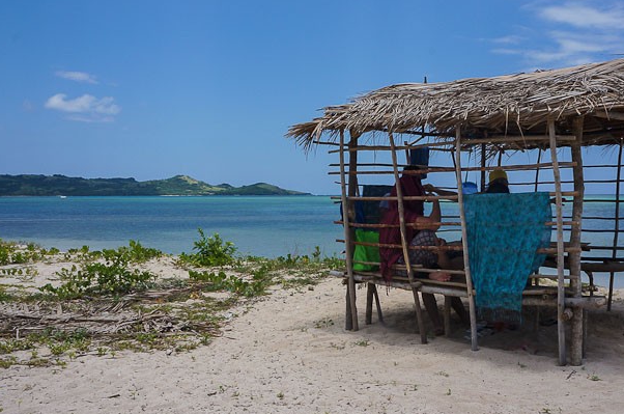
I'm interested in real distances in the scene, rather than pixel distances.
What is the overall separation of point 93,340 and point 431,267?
3.63 meters

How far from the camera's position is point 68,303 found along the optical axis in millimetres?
8288

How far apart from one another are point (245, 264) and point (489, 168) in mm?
7163

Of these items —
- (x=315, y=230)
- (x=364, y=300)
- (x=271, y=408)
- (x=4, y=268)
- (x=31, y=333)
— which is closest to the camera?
(x=271, y=408)

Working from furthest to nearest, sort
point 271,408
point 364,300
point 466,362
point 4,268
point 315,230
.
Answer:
point 315,230 > point 4,268 > point 364,300 > point 466,362 > point 271,408

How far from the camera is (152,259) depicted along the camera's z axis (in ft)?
40.7

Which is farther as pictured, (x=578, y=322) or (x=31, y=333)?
(x=31, y=333)

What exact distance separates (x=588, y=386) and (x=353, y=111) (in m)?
3.35

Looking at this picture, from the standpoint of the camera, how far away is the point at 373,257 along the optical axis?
669cm

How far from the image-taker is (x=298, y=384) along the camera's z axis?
5.12 meters

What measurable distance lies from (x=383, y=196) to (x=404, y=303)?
2129 millimetres

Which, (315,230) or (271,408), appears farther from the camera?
(315,230)

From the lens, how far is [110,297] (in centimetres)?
872

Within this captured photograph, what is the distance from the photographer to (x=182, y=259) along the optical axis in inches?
468

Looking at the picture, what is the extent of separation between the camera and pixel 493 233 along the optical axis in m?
5.58

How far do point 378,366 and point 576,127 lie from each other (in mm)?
2773

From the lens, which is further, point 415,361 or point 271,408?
point 415,361

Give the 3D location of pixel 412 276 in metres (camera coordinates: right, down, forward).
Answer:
(1.01, 0.70, 6.13)

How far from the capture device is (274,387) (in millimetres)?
5067

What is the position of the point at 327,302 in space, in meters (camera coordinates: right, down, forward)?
(0.21, 1.32, 8.48)

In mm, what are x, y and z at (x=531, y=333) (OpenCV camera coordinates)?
(2316, 1335, 6374)

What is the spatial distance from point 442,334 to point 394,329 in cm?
60

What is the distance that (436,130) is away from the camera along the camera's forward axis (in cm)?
673
